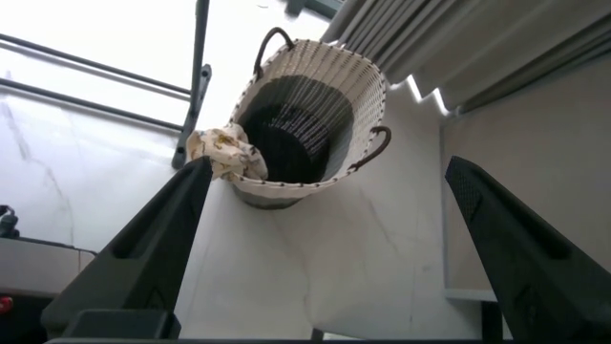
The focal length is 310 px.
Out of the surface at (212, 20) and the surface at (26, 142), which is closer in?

surface at (26, 142)

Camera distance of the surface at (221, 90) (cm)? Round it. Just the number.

114

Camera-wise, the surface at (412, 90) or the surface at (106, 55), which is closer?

surface at (106, 55)

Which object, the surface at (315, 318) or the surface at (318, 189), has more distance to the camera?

surface at (315, 318)

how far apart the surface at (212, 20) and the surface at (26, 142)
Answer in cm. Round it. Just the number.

74

